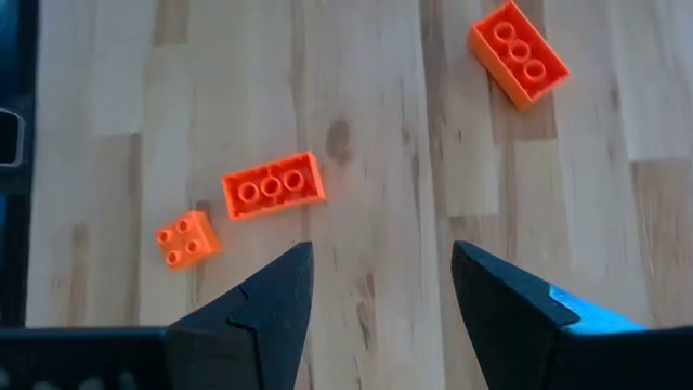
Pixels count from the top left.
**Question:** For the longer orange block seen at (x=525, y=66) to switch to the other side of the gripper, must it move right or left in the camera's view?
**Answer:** left

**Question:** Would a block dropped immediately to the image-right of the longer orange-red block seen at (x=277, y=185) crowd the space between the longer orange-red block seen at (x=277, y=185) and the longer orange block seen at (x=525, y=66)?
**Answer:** yes

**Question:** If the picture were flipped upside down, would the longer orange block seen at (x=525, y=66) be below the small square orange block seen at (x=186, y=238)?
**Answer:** yes

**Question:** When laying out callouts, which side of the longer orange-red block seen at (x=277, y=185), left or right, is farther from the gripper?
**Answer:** left

